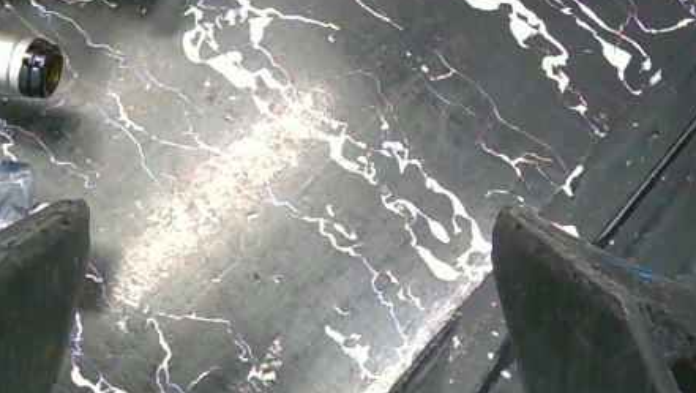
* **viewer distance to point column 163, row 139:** 37 centimeters
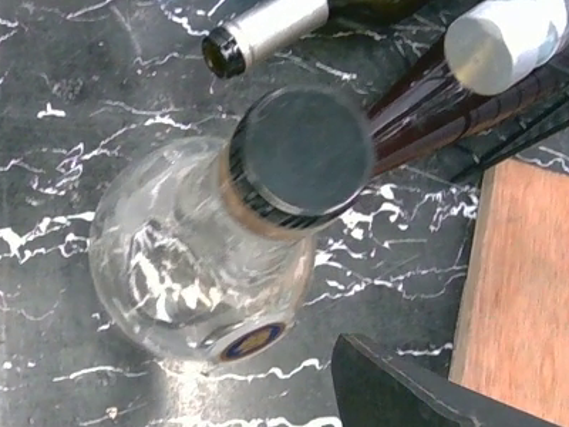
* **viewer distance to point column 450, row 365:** 40 centimeters
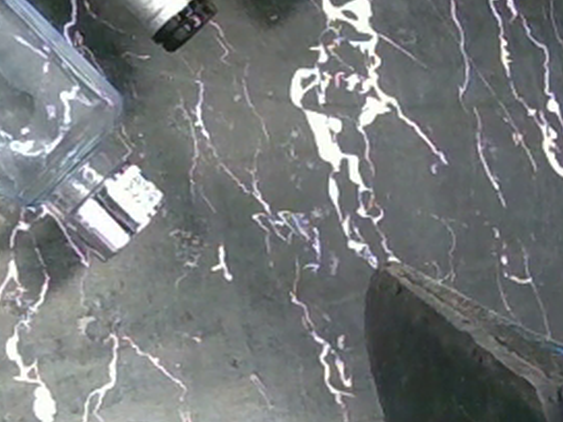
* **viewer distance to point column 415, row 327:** 13 centimeters
